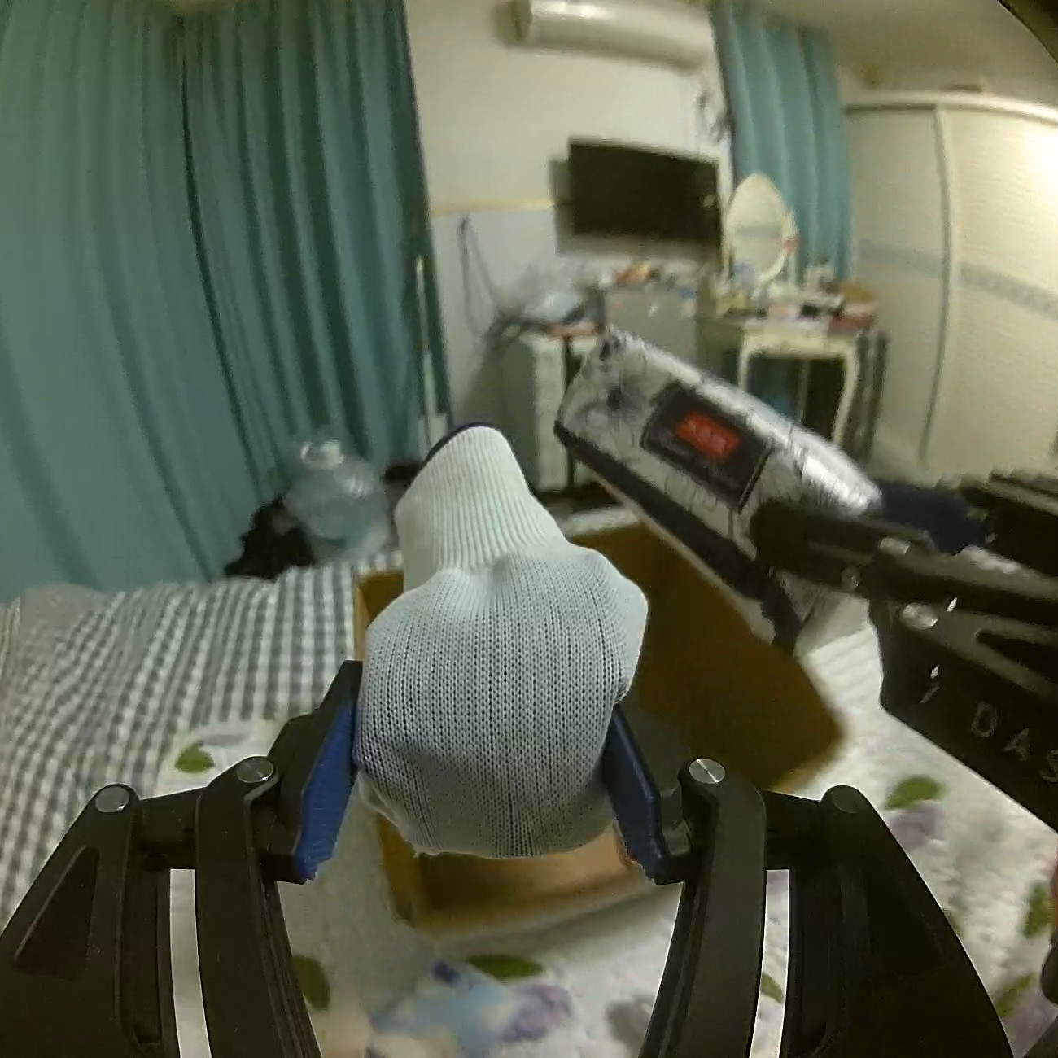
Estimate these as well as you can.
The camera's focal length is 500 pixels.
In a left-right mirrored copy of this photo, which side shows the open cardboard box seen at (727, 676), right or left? left
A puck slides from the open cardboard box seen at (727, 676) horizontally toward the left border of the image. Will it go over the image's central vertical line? yes
